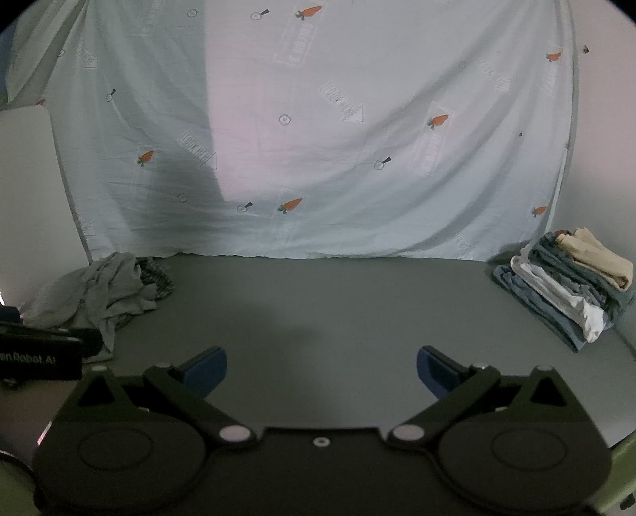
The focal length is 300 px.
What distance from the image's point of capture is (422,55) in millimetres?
581

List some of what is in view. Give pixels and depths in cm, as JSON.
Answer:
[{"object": "pale carrot-print sheet", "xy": [318, 131], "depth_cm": 68.9}, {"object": "grey tabletop", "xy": [318, 310], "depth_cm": 63.2}]

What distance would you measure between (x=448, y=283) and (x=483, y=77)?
1.999 ft

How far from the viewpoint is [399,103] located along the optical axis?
0.651 meters

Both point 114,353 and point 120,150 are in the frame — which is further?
point 120,150

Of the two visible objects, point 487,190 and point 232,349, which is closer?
point 232,349

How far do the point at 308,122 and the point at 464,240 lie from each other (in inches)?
22.84

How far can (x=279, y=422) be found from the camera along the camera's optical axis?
1.279 ft

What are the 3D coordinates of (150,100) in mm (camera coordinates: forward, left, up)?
(611, 482, 487)

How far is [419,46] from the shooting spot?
22.37 inches

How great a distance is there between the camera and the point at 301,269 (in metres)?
0.779

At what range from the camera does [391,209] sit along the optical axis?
2.602ft

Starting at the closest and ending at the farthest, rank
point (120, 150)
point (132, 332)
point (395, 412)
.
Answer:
point (395, 412)
point (132, 332)
point (120, 150)

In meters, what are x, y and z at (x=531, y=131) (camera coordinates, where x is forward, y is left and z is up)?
(0.668, -0.652, 0.447)

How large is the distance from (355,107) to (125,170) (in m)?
0.690

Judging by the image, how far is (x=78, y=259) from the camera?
0.687 metres

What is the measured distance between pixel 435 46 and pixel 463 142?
0.949ft

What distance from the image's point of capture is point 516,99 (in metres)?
0.622
